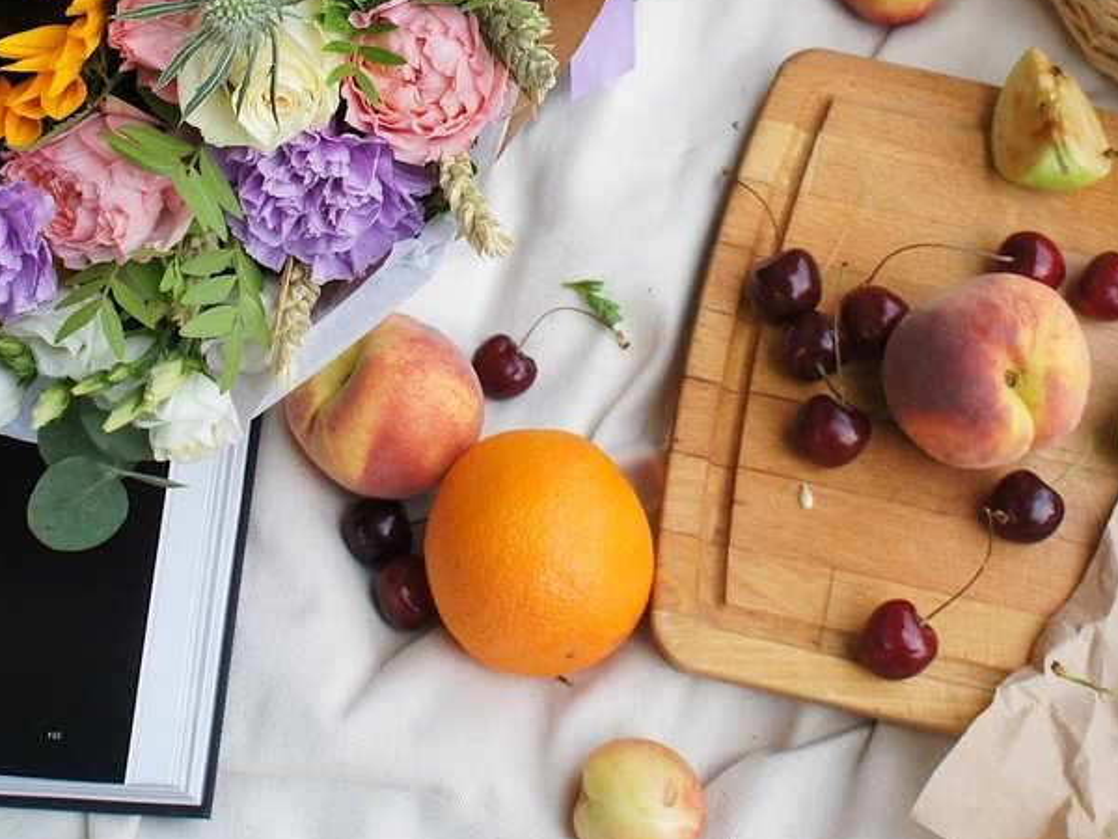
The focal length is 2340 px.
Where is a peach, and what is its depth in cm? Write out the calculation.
Location: (988, 370)
Edge pixels: (887, 403), (1085, 340)
Apparent size = sqrt((1085 - 887)^2 + (403 - 340)^2) = 208 px
Real size ≈ 7.3 cm
Distance from the camera = focal length * real size / apparent size = 2340 * 7.3 / 208 = 82.1 cm
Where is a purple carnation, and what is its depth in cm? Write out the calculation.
Location: (327, 202)
Edge pixels: (239, 200), (420, 202)
Apparent size = sqrt((420 - 239)^2 + (202 - 200)^2) = 181 px
Real size ≈ 5.0 cm
Distance from the camera = focal length * real size / apparent size = 2340 * 5.0 / 181 = 64.6 cm
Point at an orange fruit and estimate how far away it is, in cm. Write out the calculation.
Location: (537, 554)
Edge pixels: (515, 431), (559, 673)
Apparent size = sqrt((559 - 515)^2 + (673 - 431)^2) = 246 px
Real size ≈ 8.6 cm
Distance from the camera = focal length * real size / apparent size = 2340 * 8.6 / 246 = 81.8 cm
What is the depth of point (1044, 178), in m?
0.881
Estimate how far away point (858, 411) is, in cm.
86.4
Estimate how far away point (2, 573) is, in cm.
85.3
